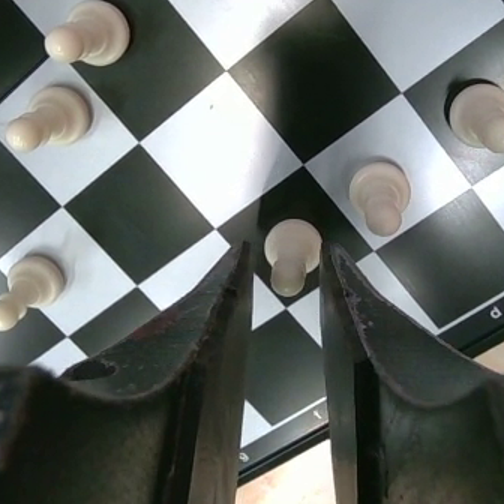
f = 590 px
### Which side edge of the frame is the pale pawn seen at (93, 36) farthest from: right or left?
Right

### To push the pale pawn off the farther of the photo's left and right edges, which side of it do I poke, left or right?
Left

